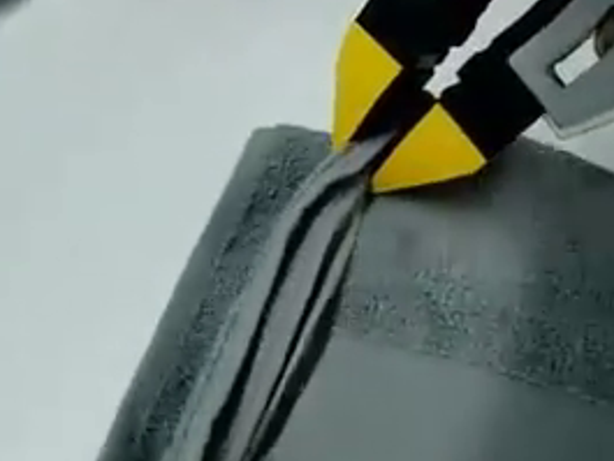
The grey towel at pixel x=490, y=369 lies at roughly 13 cm from the camera.
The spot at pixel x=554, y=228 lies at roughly 15 cm from the camera.
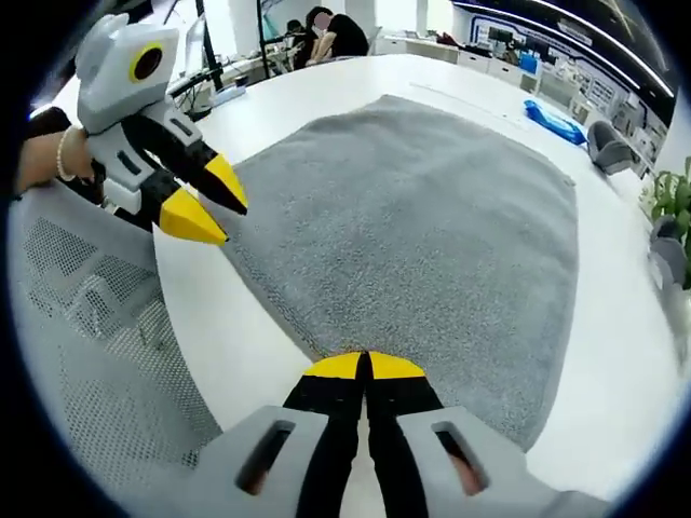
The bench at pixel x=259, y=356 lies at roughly 12 cm from the camera.
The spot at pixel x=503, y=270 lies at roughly 14 cm from the camera.
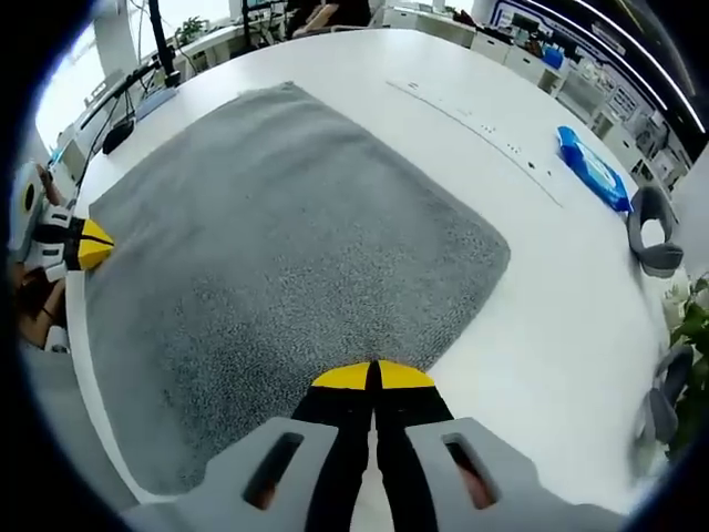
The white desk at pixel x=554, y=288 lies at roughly 15 cm from the camera.
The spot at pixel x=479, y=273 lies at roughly 14 cm from the camera.
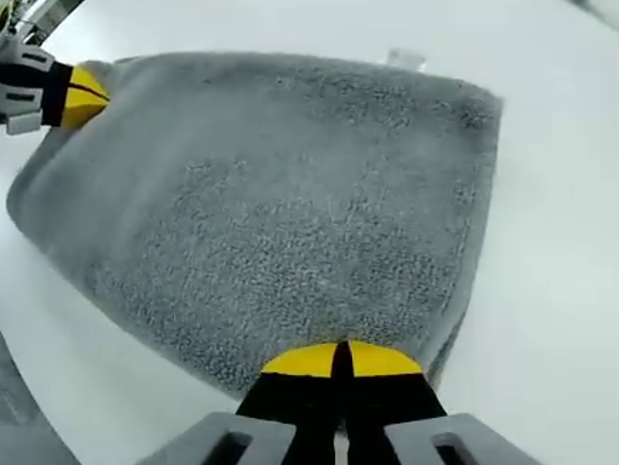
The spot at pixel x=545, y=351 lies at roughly 11 cm from the camera.
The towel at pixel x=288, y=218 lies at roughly 13 cm from the camera.
